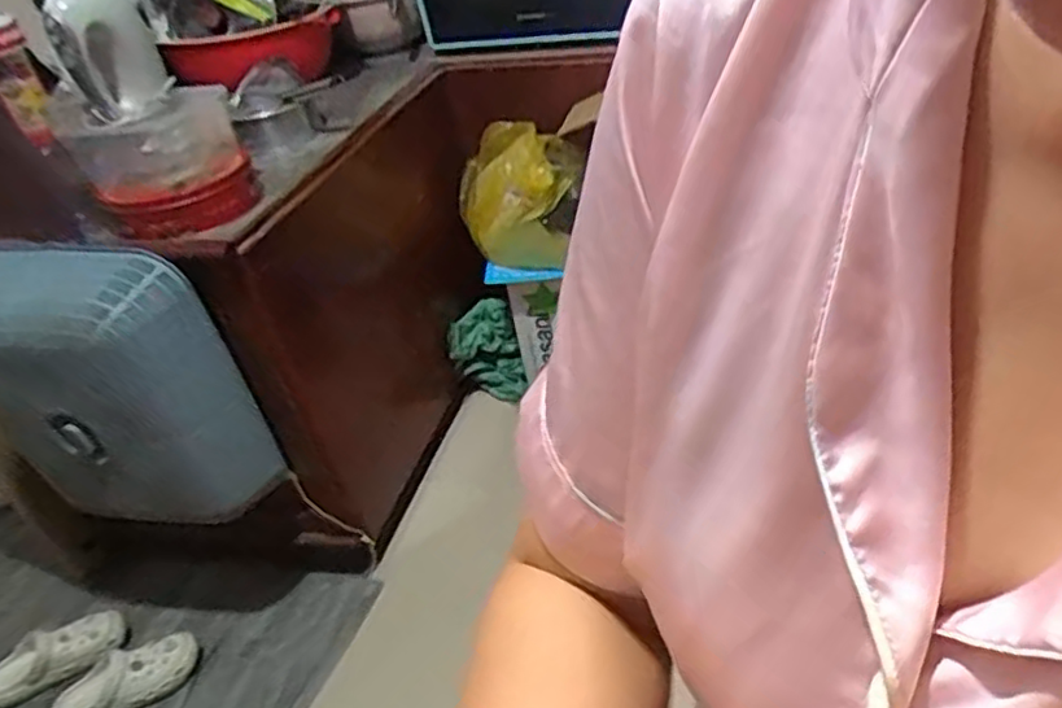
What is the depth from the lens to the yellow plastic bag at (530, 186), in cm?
171.7
